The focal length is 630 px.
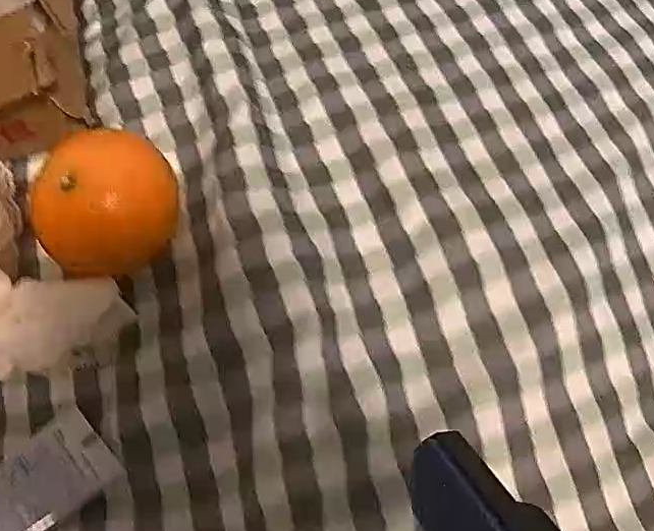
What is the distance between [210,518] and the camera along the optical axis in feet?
0.551

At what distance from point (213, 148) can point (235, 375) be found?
0.088 m

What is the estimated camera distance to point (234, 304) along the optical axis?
0.655ft

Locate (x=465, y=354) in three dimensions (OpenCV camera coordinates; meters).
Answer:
(0.044, 0.027, 0.192)

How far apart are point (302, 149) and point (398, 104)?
4.4cm

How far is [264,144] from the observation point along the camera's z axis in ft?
0.745

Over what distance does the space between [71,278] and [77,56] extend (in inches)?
3.96

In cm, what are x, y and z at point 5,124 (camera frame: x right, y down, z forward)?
(-12.0, -5.4, 20.9)

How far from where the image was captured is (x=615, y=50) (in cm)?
24.8

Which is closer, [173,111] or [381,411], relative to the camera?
[381,411]

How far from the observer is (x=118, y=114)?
24.0 cm

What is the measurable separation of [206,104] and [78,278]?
0.085 m

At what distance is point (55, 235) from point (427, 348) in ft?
0.414

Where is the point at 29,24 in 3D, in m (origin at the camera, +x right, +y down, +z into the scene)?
(-0.095, -0.081, 0.178)

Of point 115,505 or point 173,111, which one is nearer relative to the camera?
point 115,505

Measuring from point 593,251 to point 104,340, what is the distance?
0.172m

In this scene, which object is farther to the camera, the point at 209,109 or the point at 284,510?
the point at 209,109

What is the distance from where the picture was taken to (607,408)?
182mm

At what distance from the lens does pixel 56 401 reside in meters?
0.188

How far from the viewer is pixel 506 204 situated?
21.6 cm

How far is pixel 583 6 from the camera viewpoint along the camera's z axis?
10.24 inches
